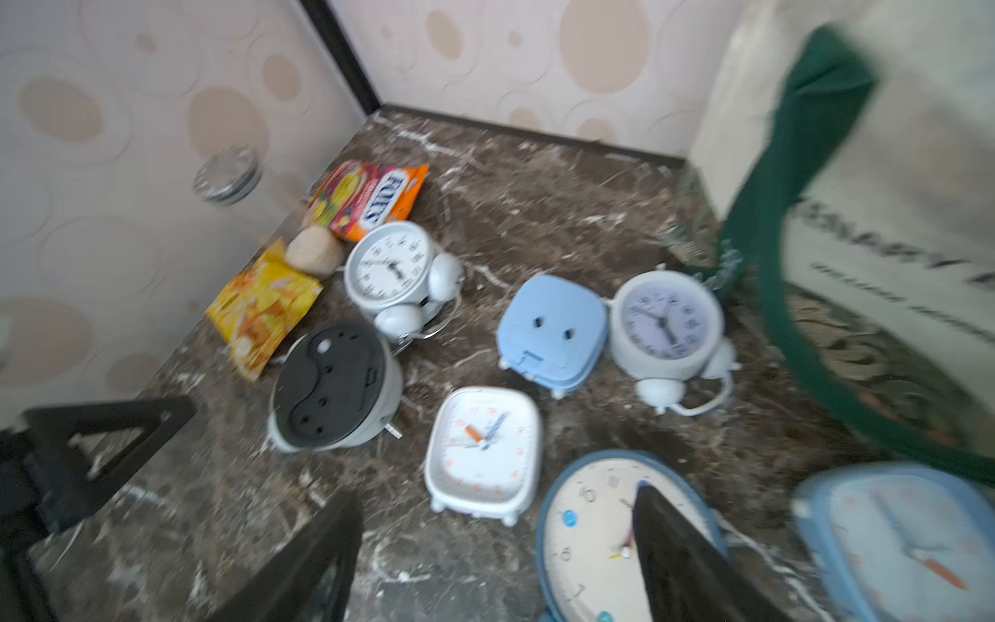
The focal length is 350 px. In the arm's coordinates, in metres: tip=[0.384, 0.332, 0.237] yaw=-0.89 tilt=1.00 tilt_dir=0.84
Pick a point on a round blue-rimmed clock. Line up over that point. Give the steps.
Round blue-rimmed clock: pixel (593, 533)
Spot straight below the gripper: (560, 517)
Error right in the picture ~ 0.022 m
Error up in the picture ~ -0.009 m
Picture right, in the arm's axes = (cos(yaw), sin(yaw)) = (cos(-0.89), sin(-0.89)) = (0.629, -0.777)
Picture up, in the arm's axes = (-sin(yaw), cos(yaw)) = (0.777, 0.629)
Move = error right * picture right + error up * picture up = 0.022 * (0.629, -0.777) + (-0.009) * (0.777, 0.629) = (0.007, -0.023) m
Goal = tip + move = (0.384, 0.332) + (0.007, -0.023) = (0.391, 0.309) m
Distance to move = sqrt(0.007**2 + (-0.023)**2) = 0.024 m
Lined up to begin with (within 0.02 m)? 0.024 >= 0.02, so no
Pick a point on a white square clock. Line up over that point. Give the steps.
White square clock: pixel (483, 446)
Spot straight below the gripper: (560, 517)
Error right in the picture ~ -0.058 m
Error up in the picture ~ 0.047 m
Picture right, in the arm's axes = (cos(yaw), sin(yaw)) = (cos(-0.89), sin(-0.89)) = (0.629, -0.777)
Picture up, in the arm's axes = (-sin(yaw), cos(yaw)) = (0.777, 0.629)
Move = error right * picture right + error up * picture up = -0.058 * (0.629, -0.777) + 0.047 * (0.777, 0.629) = (0.000, 0.075) m
Goal = tip + move = (0.384, 0.332) + (0.000, 0.075) = (0.384, 0.407) m
Distance to move = sqrt(0.000**2 + 0.075**2) = 0.075 m
Lined up to begin with (within 0.02 m)? 0.075 >= 0.02, so no
